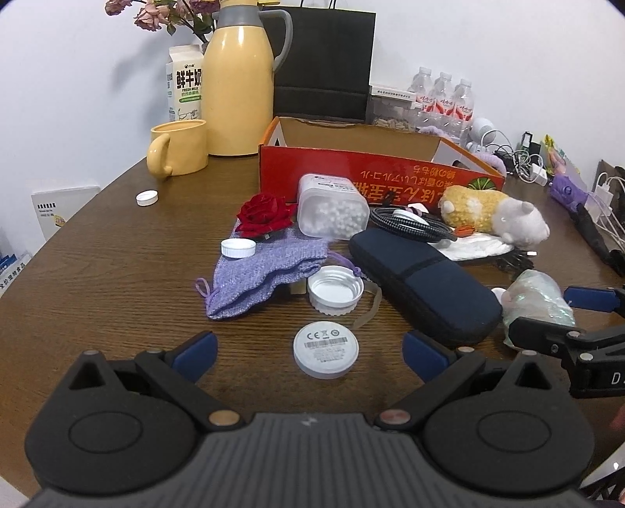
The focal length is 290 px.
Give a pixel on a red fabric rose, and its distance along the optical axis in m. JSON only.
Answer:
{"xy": [266, 214], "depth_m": 0.260}

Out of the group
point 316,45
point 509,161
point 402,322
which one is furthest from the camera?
point 509,161

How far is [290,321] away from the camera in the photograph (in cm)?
20.1

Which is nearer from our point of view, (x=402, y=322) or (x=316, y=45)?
(x=402, y=322)

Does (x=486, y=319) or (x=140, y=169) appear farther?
(x=140, y=169)

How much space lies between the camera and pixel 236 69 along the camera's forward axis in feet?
1.342

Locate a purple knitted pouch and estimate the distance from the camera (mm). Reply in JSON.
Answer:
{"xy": [262, 274], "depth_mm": 181}

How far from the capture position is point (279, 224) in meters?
0.258

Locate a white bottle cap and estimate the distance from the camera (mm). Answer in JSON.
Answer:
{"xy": [147, 198], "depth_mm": 332}

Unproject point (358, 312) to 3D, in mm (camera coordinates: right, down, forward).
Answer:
(36, 38, 212)

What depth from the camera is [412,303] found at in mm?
197

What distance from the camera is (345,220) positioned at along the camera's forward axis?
0.273 m

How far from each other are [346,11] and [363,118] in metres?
0.263

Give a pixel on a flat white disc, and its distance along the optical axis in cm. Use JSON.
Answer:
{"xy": [325, 349], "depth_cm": 17.2}

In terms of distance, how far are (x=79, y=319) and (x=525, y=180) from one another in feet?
3.207

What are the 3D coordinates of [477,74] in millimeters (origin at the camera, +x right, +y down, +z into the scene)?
(474, -528, 602)

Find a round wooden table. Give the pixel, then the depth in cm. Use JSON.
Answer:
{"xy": [102, 274], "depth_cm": 22.3}

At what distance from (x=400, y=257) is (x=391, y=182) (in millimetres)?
146

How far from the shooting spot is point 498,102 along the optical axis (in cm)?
64.4

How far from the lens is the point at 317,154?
31.3cm

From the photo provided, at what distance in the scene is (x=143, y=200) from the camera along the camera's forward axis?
0.328 meters

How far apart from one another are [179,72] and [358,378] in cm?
62.6

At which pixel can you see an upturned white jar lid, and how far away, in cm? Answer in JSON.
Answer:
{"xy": [335, 288], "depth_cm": 20.7}
